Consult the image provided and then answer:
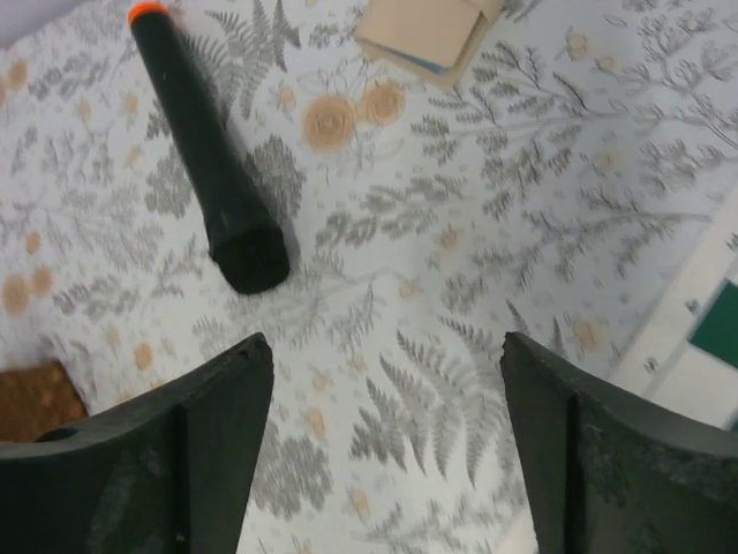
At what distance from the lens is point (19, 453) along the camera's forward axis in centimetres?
6.5

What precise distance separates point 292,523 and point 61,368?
0.837 feet

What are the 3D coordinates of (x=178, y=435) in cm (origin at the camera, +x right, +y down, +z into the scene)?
(-3.3, 2.7, 8.6)

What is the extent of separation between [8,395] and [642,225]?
46.4 centimetres

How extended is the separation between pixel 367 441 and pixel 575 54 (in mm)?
264

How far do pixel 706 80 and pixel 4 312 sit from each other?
1.936 ft

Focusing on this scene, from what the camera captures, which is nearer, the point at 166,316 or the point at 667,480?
the point at 667,480

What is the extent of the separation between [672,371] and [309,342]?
0.718 feet

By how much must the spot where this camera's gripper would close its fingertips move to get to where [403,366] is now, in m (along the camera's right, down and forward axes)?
(0.016, 0.036, 0.165)

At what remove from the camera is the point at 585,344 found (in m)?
0.269

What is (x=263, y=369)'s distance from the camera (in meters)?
0.139

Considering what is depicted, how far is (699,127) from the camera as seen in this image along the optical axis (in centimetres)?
24.9

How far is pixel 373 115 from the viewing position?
32.8 cm

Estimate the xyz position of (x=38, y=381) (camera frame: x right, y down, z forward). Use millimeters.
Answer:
(-275, 87, 422)

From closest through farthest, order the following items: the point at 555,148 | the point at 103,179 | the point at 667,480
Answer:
the point at 667,480 < the point at 555,148 < the point at 103,179

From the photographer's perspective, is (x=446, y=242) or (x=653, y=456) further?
(x=446, y=242)

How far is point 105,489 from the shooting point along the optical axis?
2.55 inches

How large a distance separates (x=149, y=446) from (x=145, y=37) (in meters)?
0.383

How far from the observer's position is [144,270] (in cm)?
41.0

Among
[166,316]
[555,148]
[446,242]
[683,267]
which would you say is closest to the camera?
[683,267]

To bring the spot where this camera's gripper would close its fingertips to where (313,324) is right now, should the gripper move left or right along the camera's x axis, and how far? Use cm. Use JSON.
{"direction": "left", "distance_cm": 4.3}

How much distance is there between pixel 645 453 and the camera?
6.5cm

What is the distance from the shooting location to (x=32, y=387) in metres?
0.414

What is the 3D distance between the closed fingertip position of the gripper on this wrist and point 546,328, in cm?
16.0

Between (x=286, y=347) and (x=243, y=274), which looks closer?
(x=243, y=274)

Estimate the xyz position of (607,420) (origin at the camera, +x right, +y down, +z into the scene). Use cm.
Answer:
(3.9, 2.4, 8.0)

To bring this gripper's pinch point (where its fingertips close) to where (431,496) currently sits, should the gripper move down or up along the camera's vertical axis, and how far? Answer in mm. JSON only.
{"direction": "down", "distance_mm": 115}
